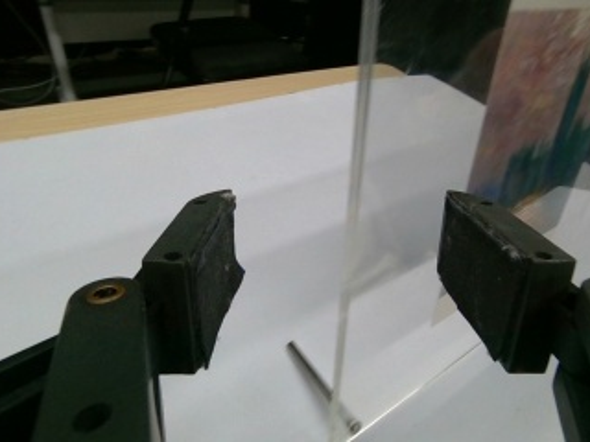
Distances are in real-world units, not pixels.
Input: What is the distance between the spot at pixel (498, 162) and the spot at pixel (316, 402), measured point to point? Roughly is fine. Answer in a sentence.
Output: A straight line from the spot at pixel (498, 162) to the spot at pixel (316, 402) would be 17 cm long.
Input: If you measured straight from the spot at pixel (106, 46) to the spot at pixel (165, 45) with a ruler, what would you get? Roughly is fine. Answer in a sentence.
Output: The Euclidean distance from the spot at pixel (106, 46) to the spot at pixel (165, 45) measures 96 cm.
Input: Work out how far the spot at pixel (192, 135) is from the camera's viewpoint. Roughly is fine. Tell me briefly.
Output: The depth of the spot at pixel (192, 135) is 44 cm.
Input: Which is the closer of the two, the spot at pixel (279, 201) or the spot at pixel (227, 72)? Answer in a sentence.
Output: Of the spot at pixel (279, 201) and the spot at pixel (227, 72), the shallower in depth is the spot at pixel (279, 201).
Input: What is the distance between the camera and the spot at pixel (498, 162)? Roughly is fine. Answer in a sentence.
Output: Relative to the camera, the spot at pixel (498, 162) sits at a depth of 19 cm.
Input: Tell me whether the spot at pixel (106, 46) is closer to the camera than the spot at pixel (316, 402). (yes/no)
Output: no
